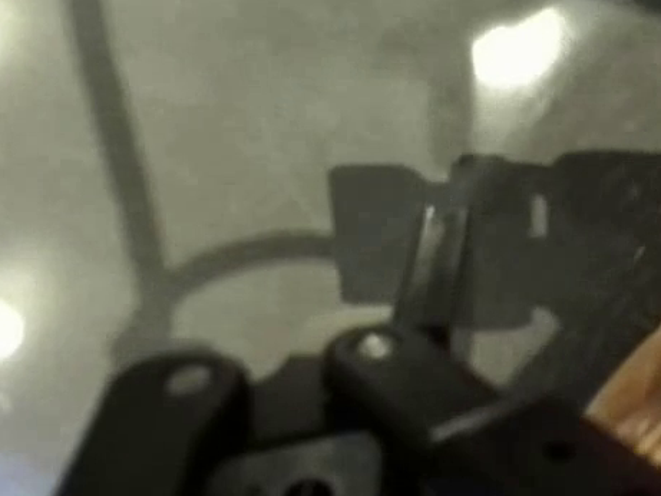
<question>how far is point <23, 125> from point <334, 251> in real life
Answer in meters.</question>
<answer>That's roughly 0.056 meters.</answer>
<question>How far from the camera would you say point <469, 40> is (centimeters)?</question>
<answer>Roughly 17.0 centimeters from the viewpoint.</answer>
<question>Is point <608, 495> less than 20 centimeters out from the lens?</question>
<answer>yes</answer>
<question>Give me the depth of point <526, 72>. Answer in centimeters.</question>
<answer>17.2 centimeters.</answer>
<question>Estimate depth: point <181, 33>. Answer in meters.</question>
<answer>0.178 meters from the camera.</answer>
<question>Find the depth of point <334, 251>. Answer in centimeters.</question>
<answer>It's 19.7 centimeters away.</answer>
